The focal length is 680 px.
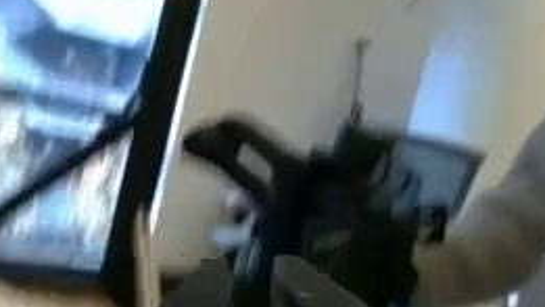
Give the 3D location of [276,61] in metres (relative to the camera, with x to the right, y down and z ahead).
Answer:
(0.008, -0.469, 3.513)

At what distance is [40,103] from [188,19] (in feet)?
8.364

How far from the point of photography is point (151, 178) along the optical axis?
32.44 inches

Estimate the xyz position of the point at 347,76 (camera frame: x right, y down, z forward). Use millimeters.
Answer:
(383, -407, 3674)

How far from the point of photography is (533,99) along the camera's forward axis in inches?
148.65

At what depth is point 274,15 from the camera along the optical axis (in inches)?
135.99

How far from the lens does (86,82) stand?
321.7cm

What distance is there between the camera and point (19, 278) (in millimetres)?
788

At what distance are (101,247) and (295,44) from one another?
277.4 centimetres

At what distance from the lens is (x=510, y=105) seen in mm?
3775

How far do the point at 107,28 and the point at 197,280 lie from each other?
10.685ft

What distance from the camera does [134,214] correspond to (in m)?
0.824

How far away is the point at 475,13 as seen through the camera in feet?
12.253

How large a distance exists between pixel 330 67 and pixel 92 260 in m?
2.884

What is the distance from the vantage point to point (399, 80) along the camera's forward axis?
3773 mm

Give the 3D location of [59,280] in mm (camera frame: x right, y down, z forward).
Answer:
(-267, 159, 816)

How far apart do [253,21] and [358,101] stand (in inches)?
28.74
